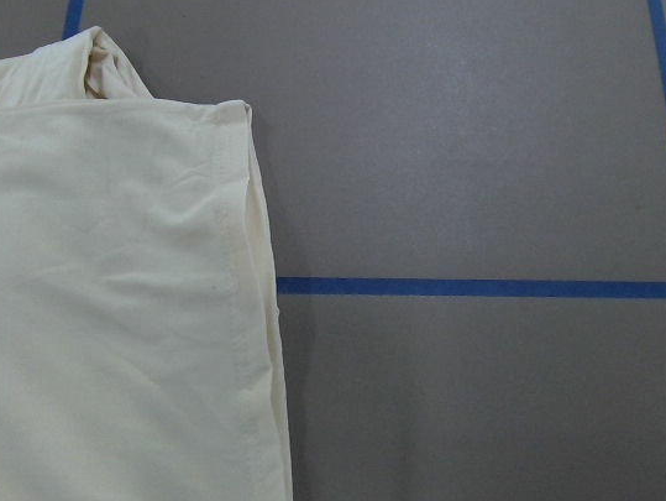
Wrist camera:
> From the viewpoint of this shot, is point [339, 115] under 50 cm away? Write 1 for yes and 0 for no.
1
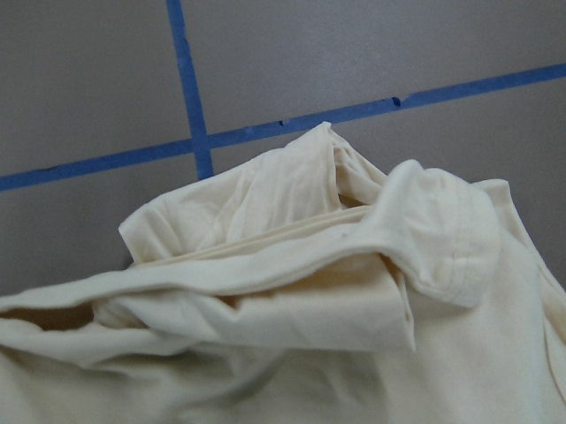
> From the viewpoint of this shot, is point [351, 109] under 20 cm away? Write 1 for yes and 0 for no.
0
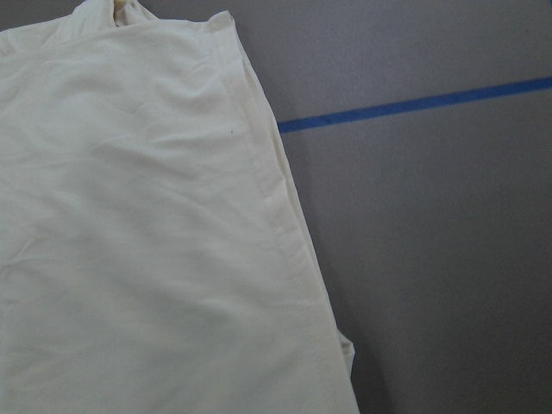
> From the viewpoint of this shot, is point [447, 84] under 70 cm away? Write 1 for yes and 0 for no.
1
